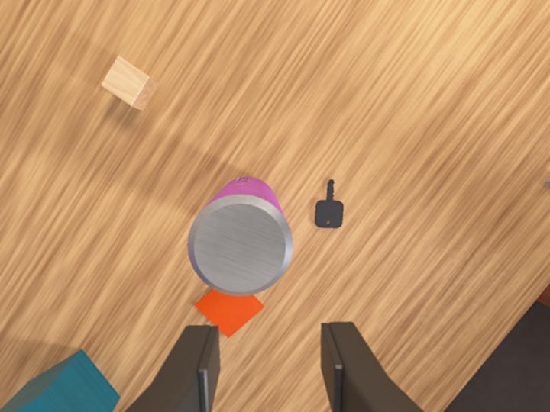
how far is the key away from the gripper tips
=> ~7.7 inches
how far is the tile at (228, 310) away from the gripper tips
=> ~8.1 inches
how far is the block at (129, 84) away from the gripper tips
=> ~8.8 inches
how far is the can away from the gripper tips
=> ~2.4 inches
